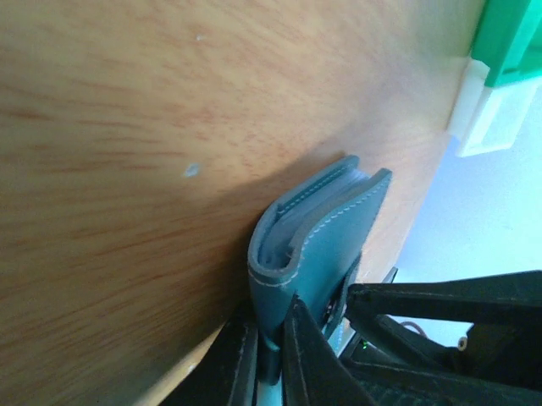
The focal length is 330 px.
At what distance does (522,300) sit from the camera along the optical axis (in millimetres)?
115

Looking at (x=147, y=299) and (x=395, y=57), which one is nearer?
(x=147, y=299)

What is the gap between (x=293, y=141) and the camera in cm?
9.1

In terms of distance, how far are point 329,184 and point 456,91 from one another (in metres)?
0.35

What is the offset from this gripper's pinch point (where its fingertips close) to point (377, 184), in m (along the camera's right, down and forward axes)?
(0.034, -0.039, 0.010)

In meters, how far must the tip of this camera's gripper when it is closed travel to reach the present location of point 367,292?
0.05

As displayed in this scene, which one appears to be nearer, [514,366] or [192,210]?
[192,210]

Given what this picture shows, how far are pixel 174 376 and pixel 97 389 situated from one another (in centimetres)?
2.7

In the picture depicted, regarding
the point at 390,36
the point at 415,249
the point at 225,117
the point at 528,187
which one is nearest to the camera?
the point at 225,117

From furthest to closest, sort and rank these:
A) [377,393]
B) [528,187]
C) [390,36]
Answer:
[528,187] → [390,36] → [377,393]

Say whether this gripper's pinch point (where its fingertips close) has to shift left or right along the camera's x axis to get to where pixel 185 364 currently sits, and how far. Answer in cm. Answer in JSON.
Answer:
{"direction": "left", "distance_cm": 2.3}

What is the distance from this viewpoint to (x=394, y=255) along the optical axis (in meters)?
0.55

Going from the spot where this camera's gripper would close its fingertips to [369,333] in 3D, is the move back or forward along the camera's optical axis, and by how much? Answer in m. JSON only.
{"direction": "forward", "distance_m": 0.039}

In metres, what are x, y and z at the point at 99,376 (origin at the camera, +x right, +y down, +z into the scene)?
(-0.032, 0.033, 0.062)

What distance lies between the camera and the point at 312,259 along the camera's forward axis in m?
0.09

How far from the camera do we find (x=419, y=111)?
0.760 feet

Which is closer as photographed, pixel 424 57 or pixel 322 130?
pixel 322 130

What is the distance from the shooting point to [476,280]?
12.5 cm

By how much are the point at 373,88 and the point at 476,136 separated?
1.154 ft

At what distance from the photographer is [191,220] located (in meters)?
0.07

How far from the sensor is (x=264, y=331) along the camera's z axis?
8.0 cm

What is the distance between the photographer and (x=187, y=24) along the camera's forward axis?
49 mm

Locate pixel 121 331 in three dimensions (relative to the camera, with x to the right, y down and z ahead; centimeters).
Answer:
(-2.8, 2.5, 6.2)

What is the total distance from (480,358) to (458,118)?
36.1cm

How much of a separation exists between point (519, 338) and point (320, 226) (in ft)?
0.32

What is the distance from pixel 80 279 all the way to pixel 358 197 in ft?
0.24

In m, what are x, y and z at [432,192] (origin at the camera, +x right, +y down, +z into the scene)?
(0.321, -0.016, 0.645)
